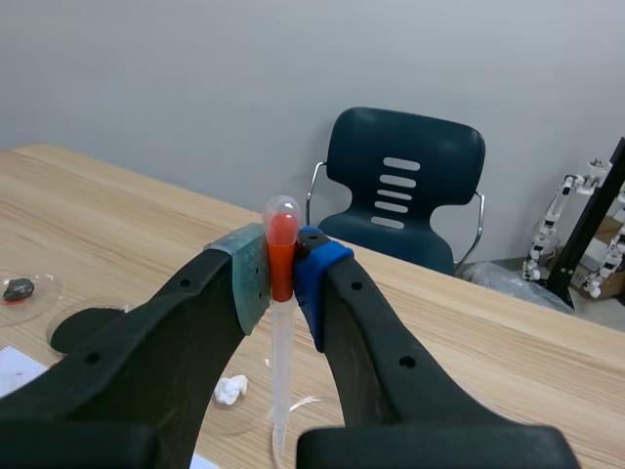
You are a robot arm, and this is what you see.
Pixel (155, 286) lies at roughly 49 cm from the camera.
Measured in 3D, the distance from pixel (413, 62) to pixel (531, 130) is 54 cm.
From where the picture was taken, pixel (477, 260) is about 173 cm away.
